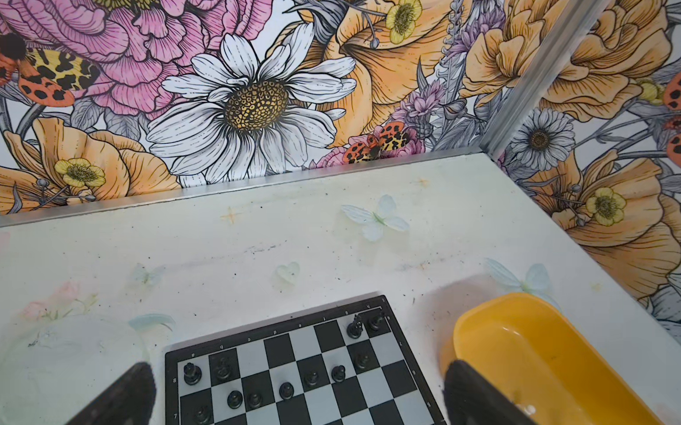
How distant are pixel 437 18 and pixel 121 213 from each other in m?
0.58

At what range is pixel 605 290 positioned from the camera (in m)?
0.54

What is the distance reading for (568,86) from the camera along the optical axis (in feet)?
2.08

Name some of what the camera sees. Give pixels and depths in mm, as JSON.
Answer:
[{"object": "board", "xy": [294, 417], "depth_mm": 309}]

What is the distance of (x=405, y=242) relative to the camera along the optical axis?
0.52m

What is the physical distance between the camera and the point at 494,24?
0.55m

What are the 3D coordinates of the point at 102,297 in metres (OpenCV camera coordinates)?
(-0.309, 0.104, 0.350)

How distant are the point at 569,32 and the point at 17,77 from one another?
2.826ft

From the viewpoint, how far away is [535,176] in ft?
2.36

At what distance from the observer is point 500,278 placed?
0.51 meters

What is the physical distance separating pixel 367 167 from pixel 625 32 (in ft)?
1.49

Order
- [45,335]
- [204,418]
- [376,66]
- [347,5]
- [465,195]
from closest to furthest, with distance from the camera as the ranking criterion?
1. [204,418]
2. [45,335]
3. [347,5]
4. [376,66]
5. [465,195]

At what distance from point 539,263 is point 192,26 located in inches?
24.50

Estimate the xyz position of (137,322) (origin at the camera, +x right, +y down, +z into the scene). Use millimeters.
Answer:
(-254, 128, 342)

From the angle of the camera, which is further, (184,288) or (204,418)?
(184,288)

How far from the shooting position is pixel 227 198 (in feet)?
1.63

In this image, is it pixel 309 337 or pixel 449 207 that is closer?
pixel 309 337

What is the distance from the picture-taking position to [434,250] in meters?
0.52
